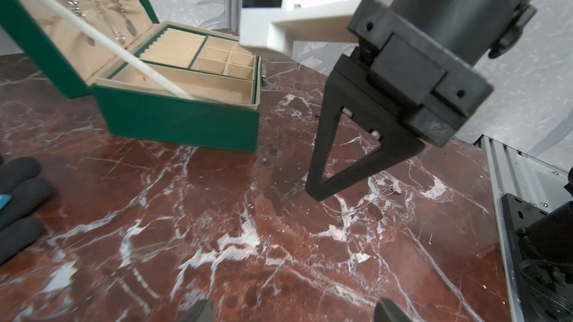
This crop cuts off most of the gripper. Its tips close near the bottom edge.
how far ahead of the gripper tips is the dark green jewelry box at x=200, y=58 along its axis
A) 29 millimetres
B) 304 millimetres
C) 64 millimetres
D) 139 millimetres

B)

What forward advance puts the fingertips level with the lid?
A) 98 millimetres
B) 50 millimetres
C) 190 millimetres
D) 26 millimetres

C)

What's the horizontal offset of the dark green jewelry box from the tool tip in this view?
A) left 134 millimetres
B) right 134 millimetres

A)

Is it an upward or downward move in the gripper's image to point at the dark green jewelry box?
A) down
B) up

B)

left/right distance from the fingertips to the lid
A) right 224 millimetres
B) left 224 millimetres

B)

